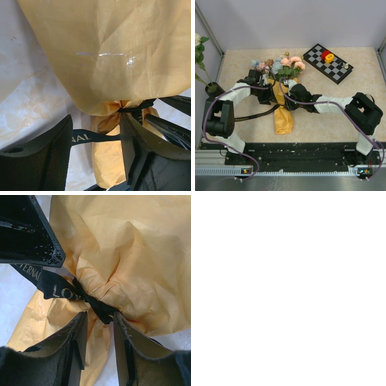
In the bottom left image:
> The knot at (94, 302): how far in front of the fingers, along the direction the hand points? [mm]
10
